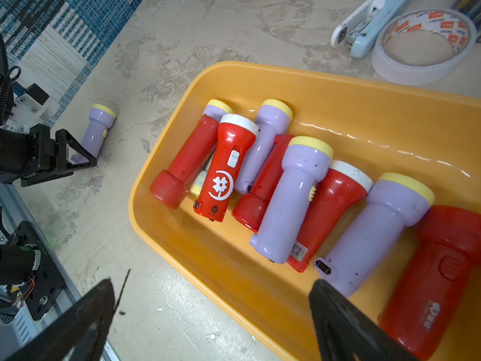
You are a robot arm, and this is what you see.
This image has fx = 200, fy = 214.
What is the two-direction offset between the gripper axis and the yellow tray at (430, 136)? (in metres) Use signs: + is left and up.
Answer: (-0.221, 0.032)
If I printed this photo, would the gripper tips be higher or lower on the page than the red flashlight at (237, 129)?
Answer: lower
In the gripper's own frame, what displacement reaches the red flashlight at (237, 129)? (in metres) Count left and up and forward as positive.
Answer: (-0.026, 0.031, 0.170)
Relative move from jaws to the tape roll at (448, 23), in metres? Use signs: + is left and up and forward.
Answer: (-0.288, 0.137, 0.243)
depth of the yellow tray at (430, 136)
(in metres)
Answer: 0.207
